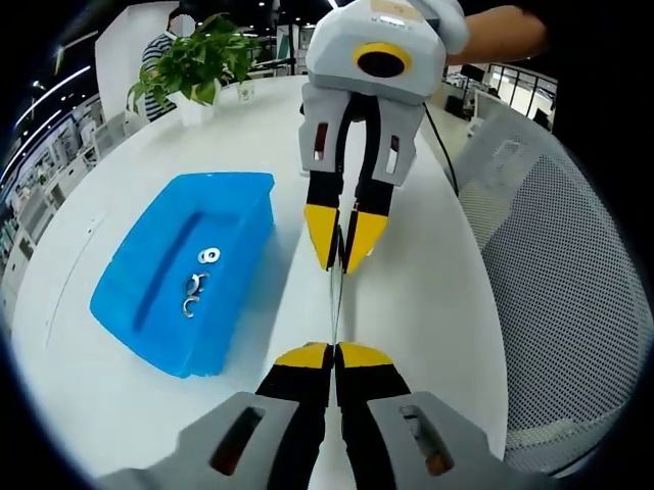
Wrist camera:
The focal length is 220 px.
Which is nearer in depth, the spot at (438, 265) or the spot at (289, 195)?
spot at (438, 265)

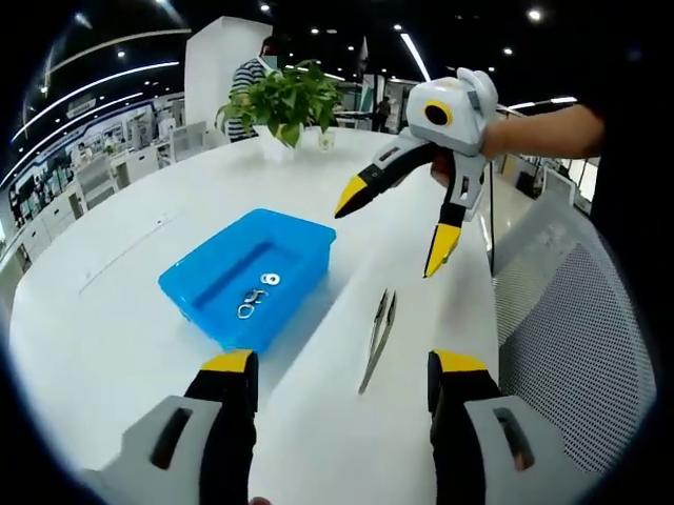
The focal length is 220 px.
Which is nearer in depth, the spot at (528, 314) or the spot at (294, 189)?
spot at (528, 314)

